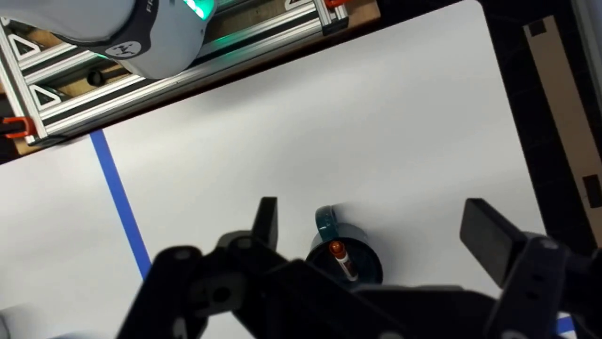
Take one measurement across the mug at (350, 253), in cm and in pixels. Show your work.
Actual size: about 9.9 cm
Edge pixels: (318, 233), (382, 274)
Size in pixels = sqrt((382 - 318)^2 + (274 - 233)^2) = 76 px
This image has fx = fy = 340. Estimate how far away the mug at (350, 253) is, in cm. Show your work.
Distance = focal length * actual size / size in pixels = 340 * 9.9 / 76 = 44.3 cm
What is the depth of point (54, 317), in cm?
59.7
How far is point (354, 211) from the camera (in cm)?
53.3
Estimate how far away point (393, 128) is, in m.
0.51
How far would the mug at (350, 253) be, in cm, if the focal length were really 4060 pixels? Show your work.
Distance = focal length * actual size / size in pixels = 4060 * 9.9 / 76 = 528.9 cm
